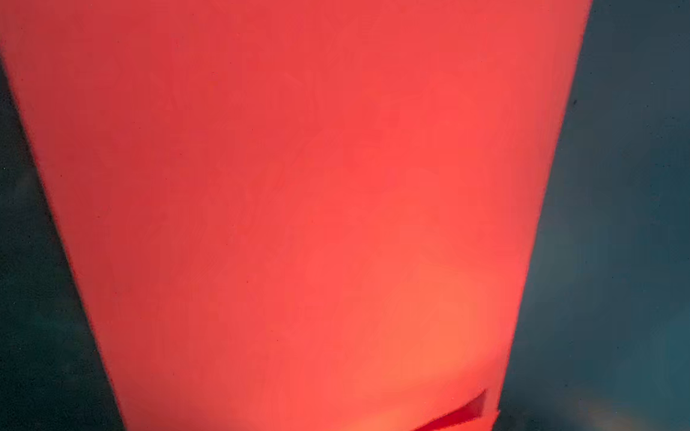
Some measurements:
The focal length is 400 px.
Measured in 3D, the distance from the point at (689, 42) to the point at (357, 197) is 4.8 inches.
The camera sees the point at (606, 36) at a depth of 4.2 inches.
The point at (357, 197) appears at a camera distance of 2.8 inches.
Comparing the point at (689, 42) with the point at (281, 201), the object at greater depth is the point at (689, 42).
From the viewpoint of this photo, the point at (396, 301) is 3.4 inches away.
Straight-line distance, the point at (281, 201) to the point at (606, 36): 3.5 inches.
